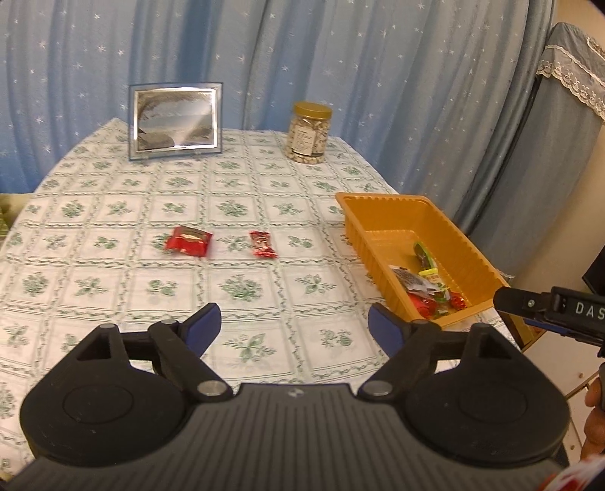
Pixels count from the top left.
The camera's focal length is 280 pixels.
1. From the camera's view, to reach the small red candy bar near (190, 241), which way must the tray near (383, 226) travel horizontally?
left
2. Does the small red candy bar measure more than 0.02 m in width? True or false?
True
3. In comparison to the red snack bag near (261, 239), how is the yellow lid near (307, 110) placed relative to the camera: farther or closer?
farther
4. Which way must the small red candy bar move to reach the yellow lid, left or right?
right
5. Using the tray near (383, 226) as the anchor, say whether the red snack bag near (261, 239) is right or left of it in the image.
left
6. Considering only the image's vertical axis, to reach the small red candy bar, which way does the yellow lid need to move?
down
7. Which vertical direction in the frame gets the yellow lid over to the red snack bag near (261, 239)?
down
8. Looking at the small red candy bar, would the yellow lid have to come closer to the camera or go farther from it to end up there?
closer
